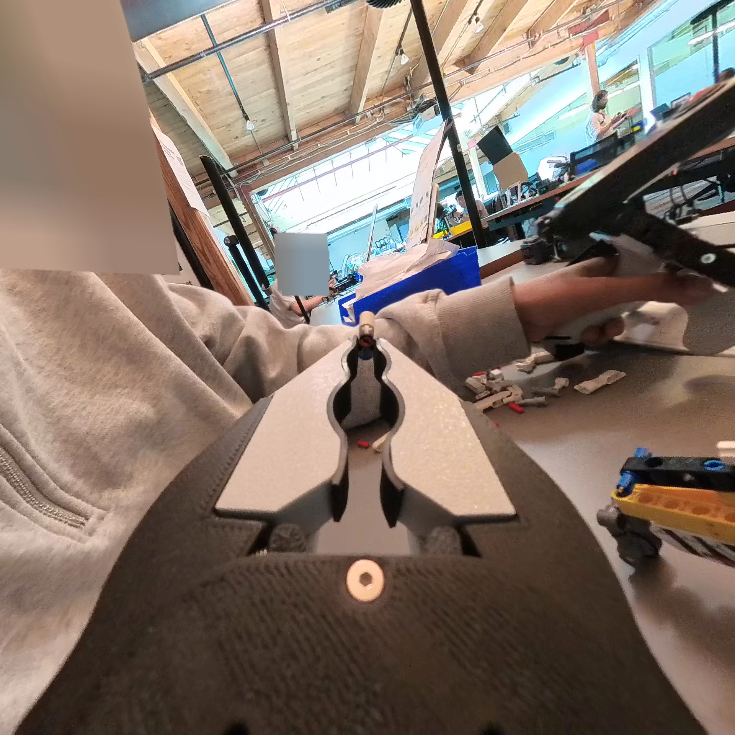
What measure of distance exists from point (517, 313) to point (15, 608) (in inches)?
13.39

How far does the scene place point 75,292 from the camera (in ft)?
0.719

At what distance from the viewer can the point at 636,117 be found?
12.823 ft

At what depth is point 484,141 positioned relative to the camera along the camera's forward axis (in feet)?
8.085

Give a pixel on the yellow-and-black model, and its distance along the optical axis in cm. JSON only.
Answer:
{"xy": [676, 505], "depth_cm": 11.2}

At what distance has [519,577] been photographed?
0.051 metres

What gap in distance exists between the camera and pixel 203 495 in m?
0.067

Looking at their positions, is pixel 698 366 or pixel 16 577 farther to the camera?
pixel 698 366

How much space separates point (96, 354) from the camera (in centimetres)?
21.7

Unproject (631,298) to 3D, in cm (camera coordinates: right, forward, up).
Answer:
(19.7, 23.0, 5.2)

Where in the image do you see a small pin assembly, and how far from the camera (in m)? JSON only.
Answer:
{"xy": [366, 327], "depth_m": 0.141}

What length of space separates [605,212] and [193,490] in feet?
0.989

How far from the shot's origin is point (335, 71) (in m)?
4.406

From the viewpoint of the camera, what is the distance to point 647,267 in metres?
0.229

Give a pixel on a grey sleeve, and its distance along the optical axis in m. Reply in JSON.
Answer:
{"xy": [278, 330], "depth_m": 0.361}

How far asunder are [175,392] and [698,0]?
26.193ft

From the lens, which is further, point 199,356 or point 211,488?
point 199,356

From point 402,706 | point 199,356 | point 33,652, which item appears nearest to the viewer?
point 402,706

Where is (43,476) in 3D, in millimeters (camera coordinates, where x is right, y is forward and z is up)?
(-167, 159, -56)

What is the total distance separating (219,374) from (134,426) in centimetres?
9.4
